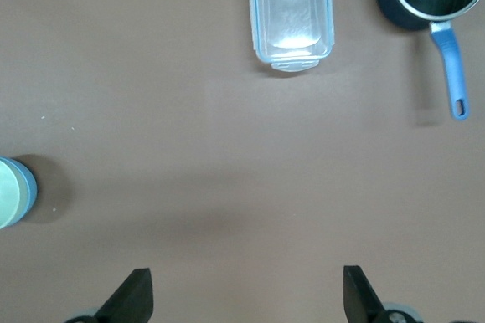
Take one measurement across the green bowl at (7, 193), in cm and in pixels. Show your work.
Real size ≈ 10.6 cm
Edge pixels: (18, 161), (18, 220)
Size in pixels = 220 − 161 = 59 px
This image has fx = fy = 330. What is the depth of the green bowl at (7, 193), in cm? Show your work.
Distance from the camera = focal length × real size / size in pixels = 330 × 10.6 / 59 = 59.3 cm
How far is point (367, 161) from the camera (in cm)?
64.9
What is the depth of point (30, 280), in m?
0.65
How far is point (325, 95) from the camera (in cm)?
63.3
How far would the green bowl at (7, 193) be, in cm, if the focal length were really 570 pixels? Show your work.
Distance from the camera = focal length × real size / size in pixels = 570 × 10.6 / 59 = 102.4 cm
